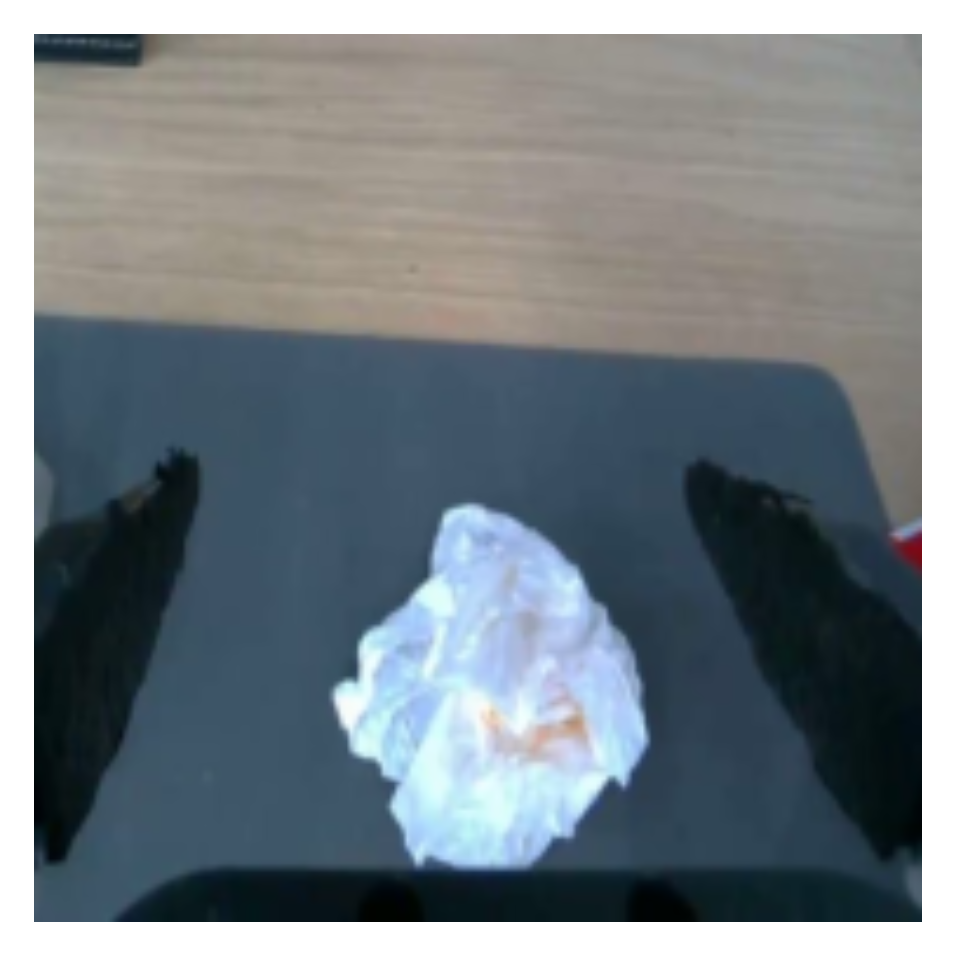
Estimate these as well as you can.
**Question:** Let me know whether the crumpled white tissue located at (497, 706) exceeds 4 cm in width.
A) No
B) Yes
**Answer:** B

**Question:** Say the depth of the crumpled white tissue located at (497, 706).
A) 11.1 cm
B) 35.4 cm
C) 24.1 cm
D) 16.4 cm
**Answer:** D

